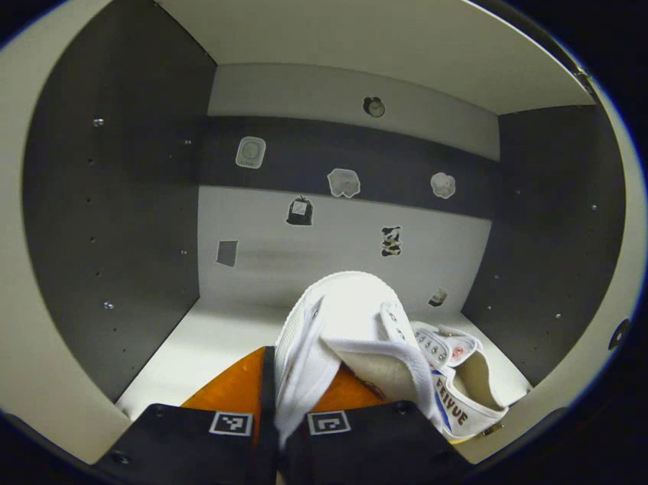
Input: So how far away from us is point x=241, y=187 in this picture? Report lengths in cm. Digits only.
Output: 28.4
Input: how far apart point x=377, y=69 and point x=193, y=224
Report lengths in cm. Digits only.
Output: 34.7
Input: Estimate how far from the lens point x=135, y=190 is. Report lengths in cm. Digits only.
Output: 14.4
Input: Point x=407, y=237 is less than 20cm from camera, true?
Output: no
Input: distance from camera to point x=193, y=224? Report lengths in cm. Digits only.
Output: 28.0
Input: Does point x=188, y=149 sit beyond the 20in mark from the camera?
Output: no
